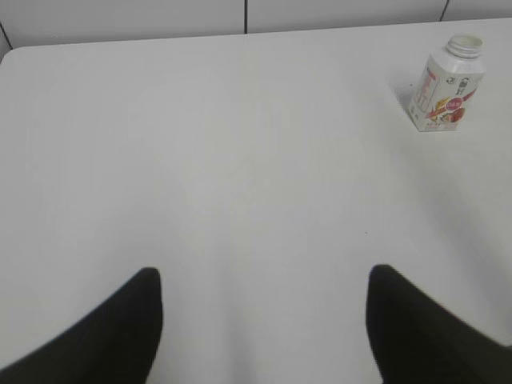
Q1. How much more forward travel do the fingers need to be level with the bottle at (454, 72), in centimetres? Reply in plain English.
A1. The fingertips would draw even with the bottle at (454, 72) after a forward move of 29.8 centimetres.

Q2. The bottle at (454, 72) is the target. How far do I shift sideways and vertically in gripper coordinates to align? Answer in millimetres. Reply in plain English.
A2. To center the bottle at (454, 72) on the tool axis, the gripper moves 186 millimetres to the right and 37 millimetres up.

